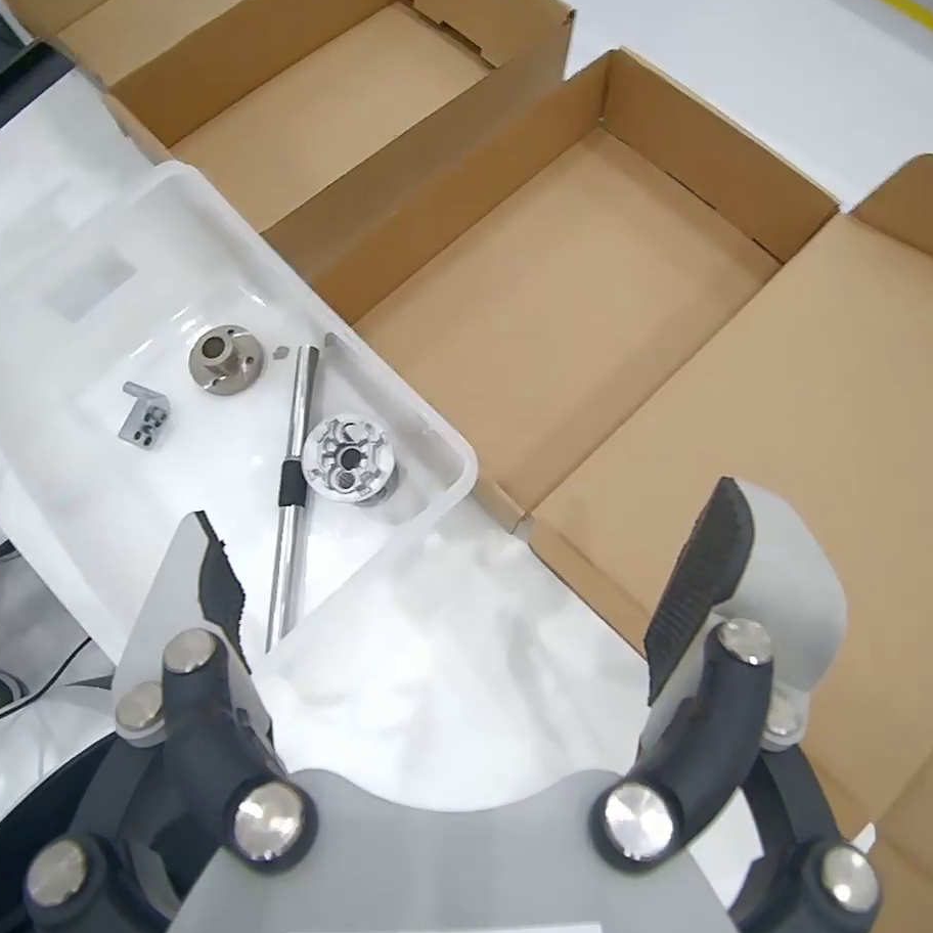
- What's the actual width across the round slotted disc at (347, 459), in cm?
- 6.6 cm.
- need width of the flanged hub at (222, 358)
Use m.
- 0.055 m.
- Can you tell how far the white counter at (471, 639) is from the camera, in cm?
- 33.5 cm.
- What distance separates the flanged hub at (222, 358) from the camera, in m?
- 0.354 m.
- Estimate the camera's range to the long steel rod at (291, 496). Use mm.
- 342 mm.
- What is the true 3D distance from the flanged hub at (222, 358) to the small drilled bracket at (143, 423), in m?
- 0.074 m.
